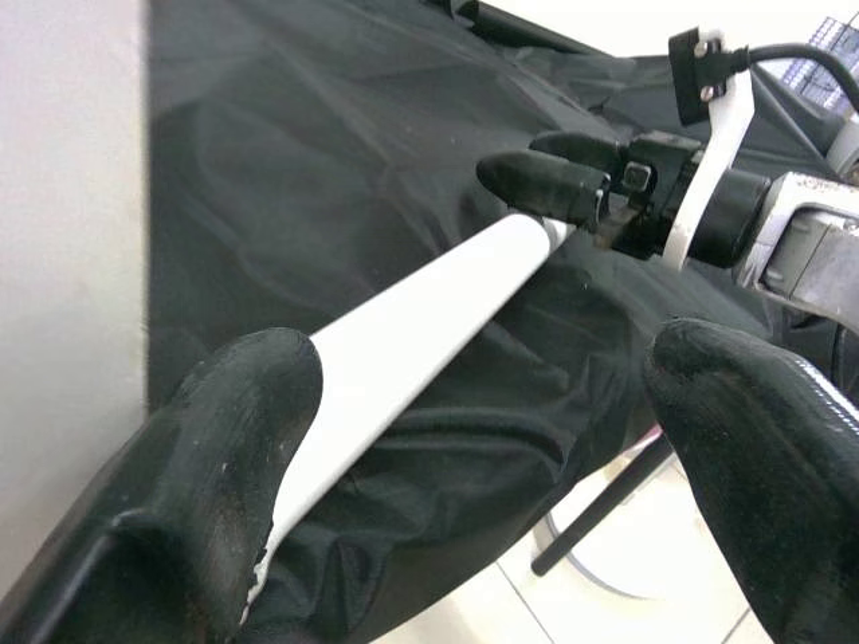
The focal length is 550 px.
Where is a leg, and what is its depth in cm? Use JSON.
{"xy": [430, 289], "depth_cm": 19.3}
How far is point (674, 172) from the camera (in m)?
0.26
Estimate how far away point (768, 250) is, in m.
0.24
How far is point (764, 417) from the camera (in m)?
0.07
